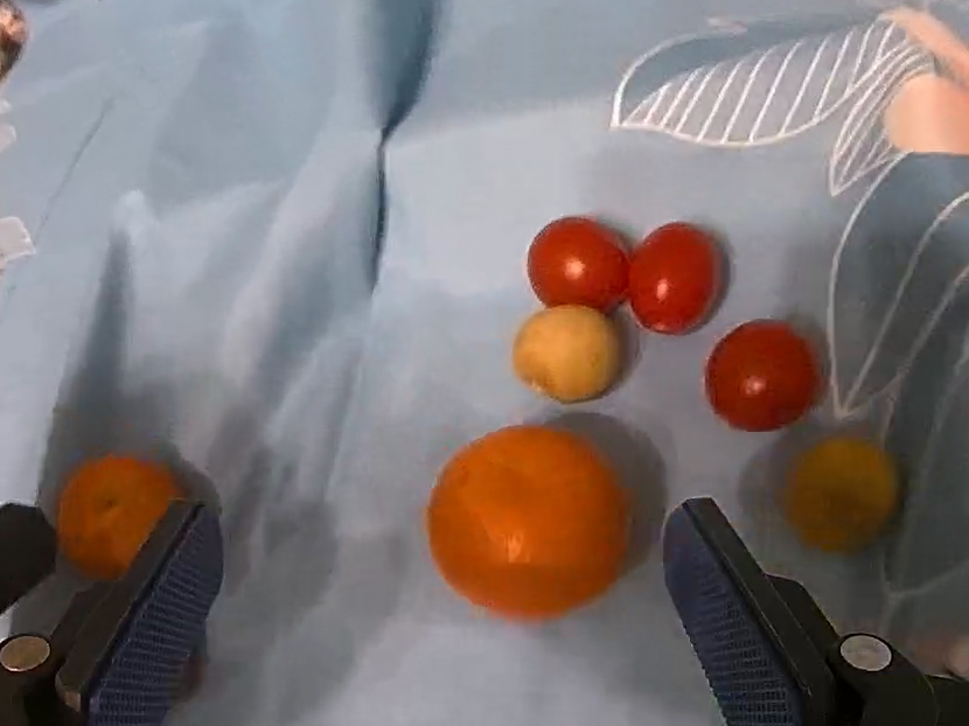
Suppose each object is pasted where the other one was. Is the pale round fruit near (566, 353) now to the left or right of the small yellow-brown fruit near (841, 493)? right
Suppose another picture is butted against this photo's right edge. Is the small yellow-brown fruit near (841, 493) nearer that shared border than the opposite edge? yes
